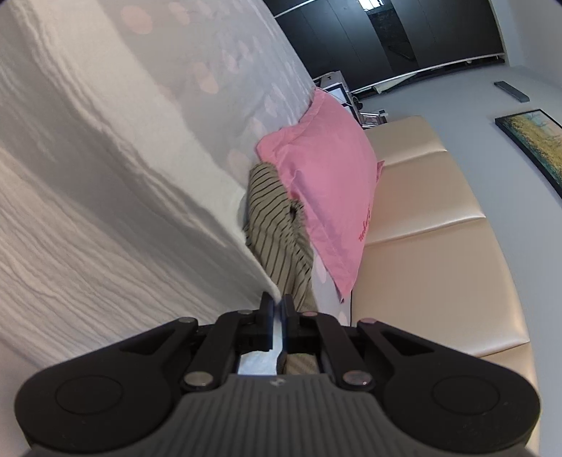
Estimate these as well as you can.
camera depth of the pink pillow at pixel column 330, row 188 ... 686 mm
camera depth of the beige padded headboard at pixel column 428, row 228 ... 874 mm
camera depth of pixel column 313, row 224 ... 684 mm
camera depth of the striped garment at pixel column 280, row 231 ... 439 mm
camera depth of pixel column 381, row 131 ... 1429 mm
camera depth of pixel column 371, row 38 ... 1717 mm
